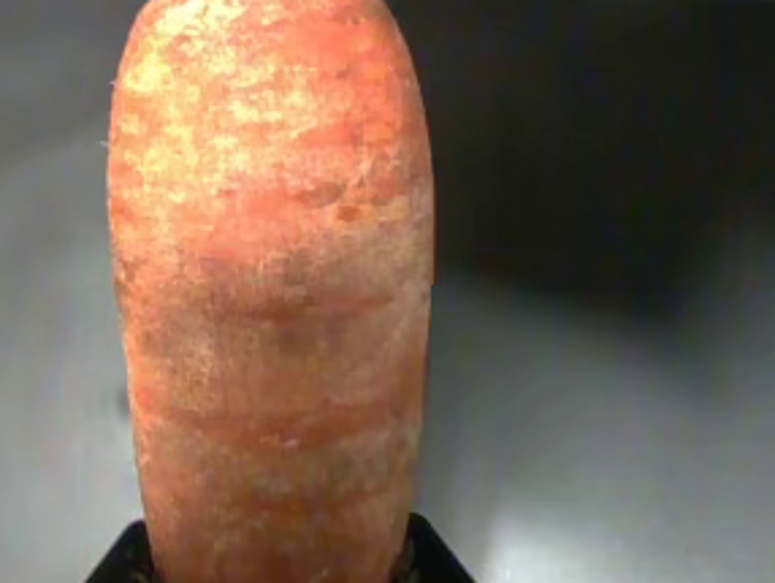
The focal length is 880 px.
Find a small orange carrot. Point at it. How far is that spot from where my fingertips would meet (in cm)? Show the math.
Where the fingertips would meet: at (255, 566), depth: about 9.5 cm
Small orange carrot: at (266, 307), depth: about 6.6 cm
Forward = object depth - fingertip depth = 6.6 - 9.5 = -2.9 cm
Right of the fingertips: about 0.1 cm
Down from the fingertips: about -3.0 cm
Total distance = sqrt(forward^2 + right^2 + down^2) = sqrt((-2.9)^2 + 0.1^2 + (-3.0)^2) = 4.2 cm
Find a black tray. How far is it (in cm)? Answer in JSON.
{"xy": [746, 443], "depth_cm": 11.8}
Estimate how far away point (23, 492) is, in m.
0.155
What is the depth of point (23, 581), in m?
0.158
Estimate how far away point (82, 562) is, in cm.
15.3
